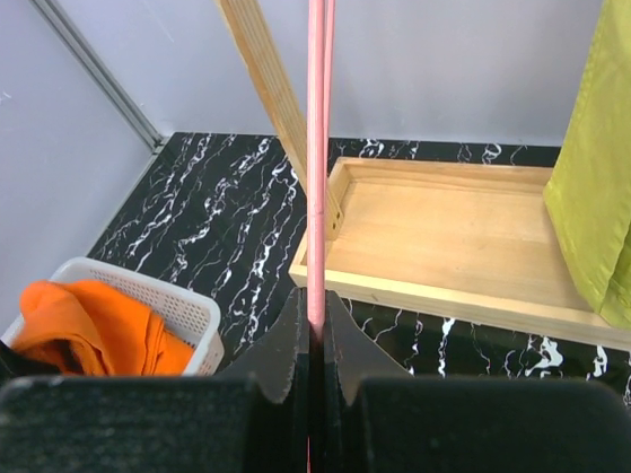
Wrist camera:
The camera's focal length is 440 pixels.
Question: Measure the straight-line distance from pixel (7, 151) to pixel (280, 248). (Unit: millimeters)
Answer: I get 539 mm.

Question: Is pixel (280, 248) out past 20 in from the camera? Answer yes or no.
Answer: yes

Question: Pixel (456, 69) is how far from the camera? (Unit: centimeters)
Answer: The camera is 66.6 cm from pixel (456, 69).

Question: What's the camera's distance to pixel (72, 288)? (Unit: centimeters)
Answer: The camera is 67.2 cm from pixel (72, 288).

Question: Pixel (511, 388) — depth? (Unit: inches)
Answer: About 1.3 in.

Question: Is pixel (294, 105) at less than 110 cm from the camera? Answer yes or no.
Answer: yes

